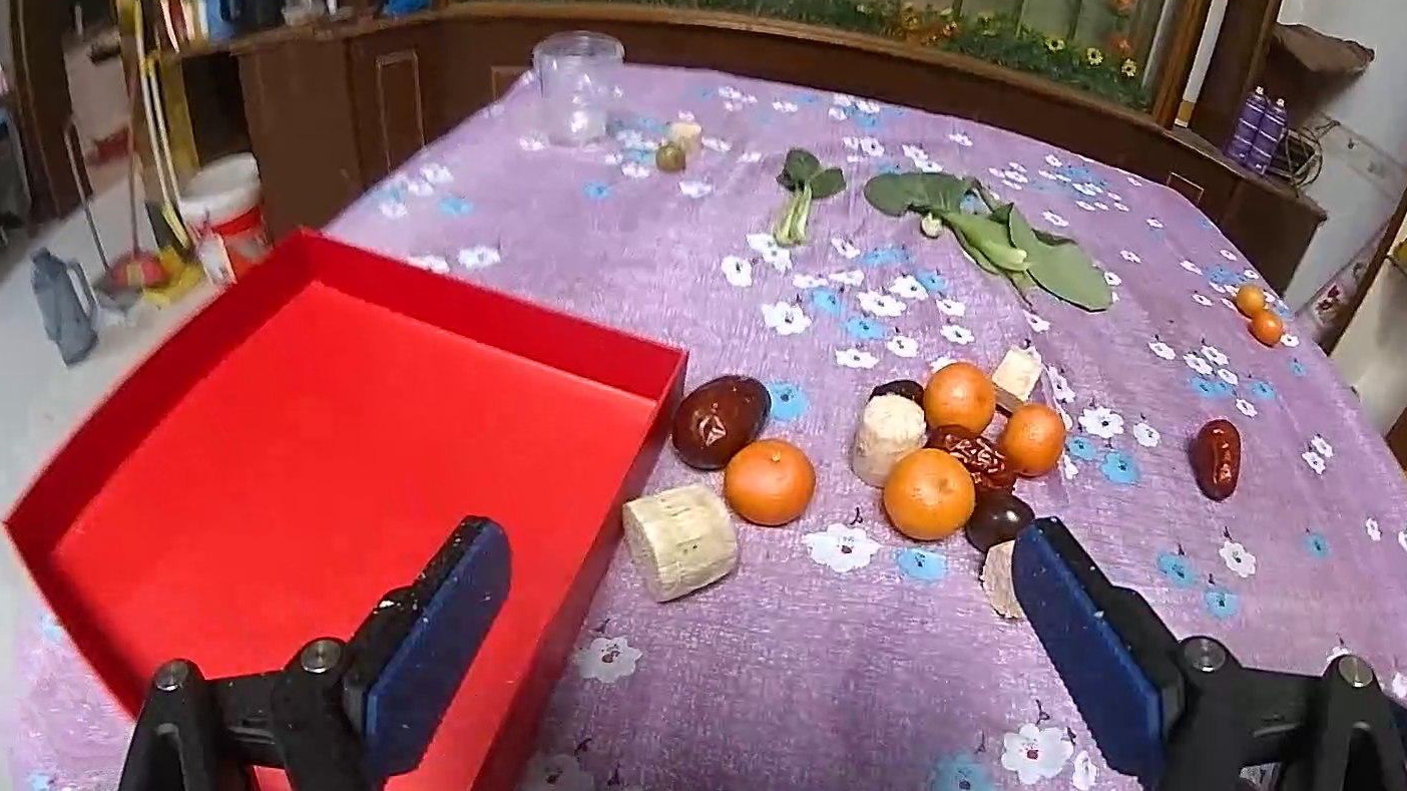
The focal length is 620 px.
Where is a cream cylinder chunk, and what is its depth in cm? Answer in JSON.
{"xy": [681, 542], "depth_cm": 19.0}
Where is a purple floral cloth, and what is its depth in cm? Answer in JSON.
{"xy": [817, 723], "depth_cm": 17.0}
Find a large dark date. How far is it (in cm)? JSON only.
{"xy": [722, 422], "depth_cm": 24.1}
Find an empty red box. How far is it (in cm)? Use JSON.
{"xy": [346, 432], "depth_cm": 21.8}
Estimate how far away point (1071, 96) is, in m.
1.237
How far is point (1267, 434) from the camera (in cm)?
32.1
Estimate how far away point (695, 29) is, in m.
1.212
